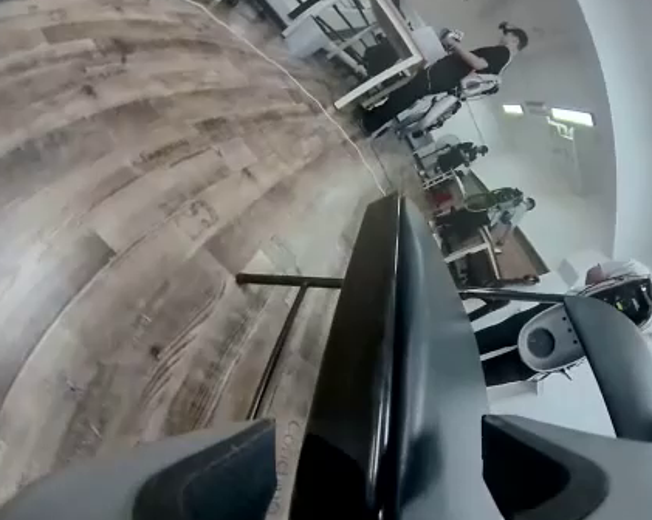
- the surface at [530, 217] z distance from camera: 347 cm.
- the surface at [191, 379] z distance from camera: 37 cm.
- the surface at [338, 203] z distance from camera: 114 cm.
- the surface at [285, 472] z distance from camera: 38 cm.
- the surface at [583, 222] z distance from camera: 247 cm.
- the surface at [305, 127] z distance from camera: 119 cm.
